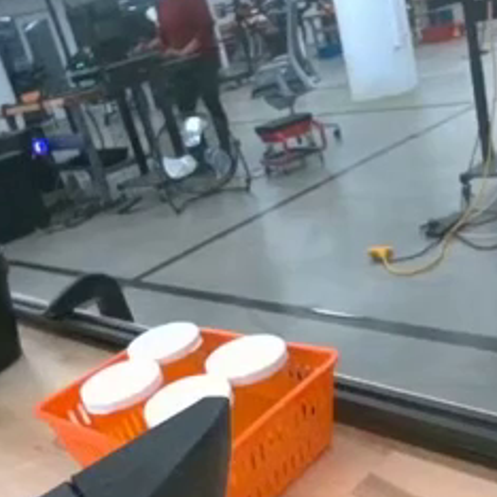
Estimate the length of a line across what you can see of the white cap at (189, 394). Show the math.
Actual size: about 4.4 cm
Opposite edges: (144, 411), (226, 381)
Size in pixels = sqrt((226 - 144)^2 + (411 - 381)^2) = 87 px
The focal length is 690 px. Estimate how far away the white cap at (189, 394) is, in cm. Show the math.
Depth = focal length * actual size / size in pixels = 690 * 4.4 / 87 = 34.9 cm
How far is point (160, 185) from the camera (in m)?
4.74
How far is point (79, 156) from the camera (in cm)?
511.5
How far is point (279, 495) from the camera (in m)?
0.37
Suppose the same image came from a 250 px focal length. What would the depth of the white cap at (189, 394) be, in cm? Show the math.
Depth = focal length * actual size / size in pixels = 250 * 4.4 / 87 = 12.6 cm
